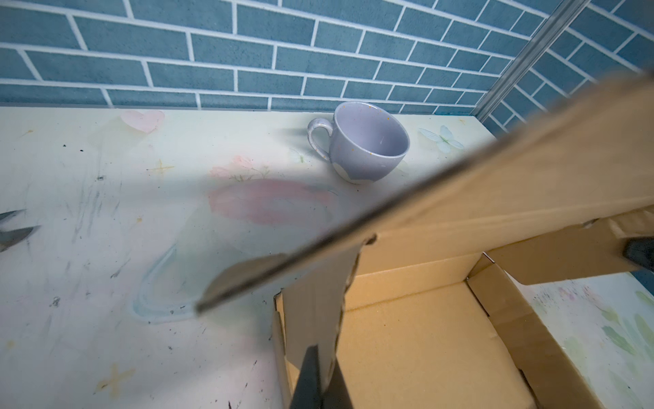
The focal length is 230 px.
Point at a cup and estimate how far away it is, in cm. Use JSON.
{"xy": [369, 138], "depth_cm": 38.7}
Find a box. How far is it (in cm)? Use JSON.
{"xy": [434, 334], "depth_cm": 26.2}
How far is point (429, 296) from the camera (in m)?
0.286
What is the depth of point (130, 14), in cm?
28.7
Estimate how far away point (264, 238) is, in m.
0.278
